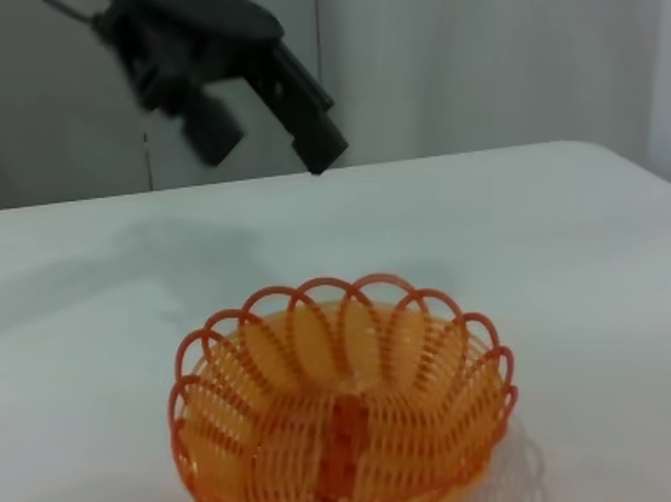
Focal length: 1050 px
By what amount is pixel (167, 355) deeper than the basket @ (341, 419)?

It's 9.0 centimeters deeper.

What's nearer the camera in this picture, pixel (544, 254) or pixel (536, 61)?

Pixel (544, 254) is nearer the lens.

From where this photo was taken, how far away is pixel (317, 23)?

It's roughly 180.9 centimeters from the lens.

Camera-to-pixel (491, 178) range?

Maybe 79.7 centimeters.

Can you tell how far pixel (425, 200) is from the camera?

Approximately 75.7 centimeters.

